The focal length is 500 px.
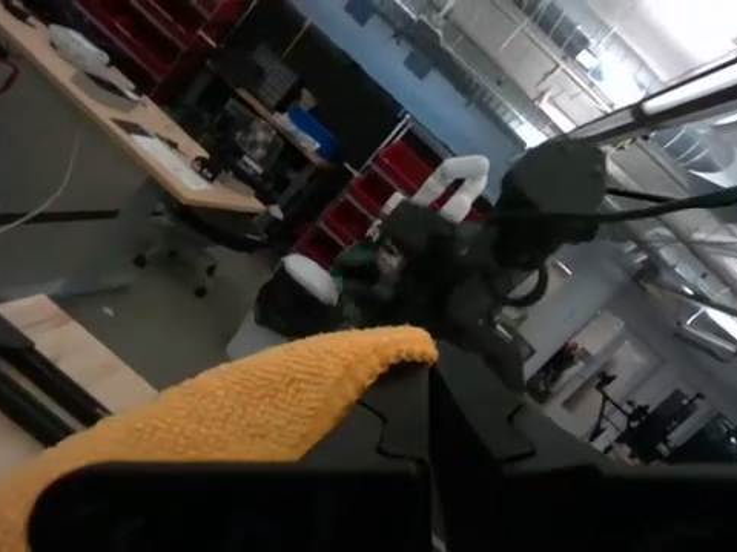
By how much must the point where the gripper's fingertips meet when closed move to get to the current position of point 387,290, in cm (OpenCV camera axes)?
(0.1, -0.9, 26.5)

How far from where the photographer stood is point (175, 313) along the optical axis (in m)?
2.643

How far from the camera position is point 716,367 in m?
4.650

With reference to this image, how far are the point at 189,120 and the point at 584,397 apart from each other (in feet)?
14.259

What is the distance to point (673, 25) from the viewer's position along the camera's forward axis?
282.4 cm

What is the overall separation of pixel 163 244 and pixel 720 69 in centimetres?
289.6

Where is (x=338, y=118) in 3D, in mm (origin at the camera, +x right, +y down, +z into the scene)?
(-254, -1341, 4258)

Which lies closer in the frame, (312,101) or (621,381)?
(312,101)

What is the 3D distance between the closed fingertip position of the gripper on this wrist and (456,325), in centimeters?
24.1

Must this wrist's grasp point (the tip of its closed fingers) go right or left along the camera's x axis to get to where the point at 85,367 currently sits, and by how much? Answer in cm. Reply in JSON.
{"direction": "left", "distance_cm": 36.9}

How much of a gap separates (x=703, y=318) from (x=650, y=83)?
105.15 inches

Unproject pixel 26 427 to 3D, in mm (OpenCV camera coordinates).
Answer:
(-342, 152, 501)

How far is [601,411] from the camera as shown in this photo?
15.765 feet

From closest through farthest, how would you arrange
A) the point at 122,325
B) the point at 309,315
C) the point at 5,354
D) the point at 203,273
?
the point at 5,354
the point at 122,325
the point at 309,315
the point at 203,273

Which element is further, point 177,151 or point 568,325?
point 568,325

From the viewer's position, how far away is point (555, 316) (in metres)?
4.883

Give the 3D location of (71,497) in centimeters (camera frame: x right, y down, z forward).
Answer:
(-2.1, 1.6, 3.5)

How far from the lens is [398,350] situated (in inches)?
3.53

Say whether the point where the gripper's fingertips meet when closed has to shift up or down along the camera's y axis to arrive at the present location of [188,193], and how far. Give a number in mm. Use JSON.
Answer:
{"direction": "up", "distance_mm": 296}

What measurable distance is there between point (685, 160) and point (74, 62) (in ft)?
11.938

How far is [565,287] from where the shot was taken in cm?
487.4

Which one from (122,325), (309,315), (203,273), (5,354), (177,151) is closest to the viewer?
(5,354)

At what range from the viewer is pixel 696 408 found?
4577 mm

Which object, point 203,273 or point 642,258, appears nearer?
point 203,273

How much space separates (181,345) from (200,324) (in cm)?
28.7

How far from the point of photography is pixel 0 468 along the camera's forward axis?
0.455 meters

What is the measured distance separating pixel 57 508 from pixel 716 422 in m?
5.699
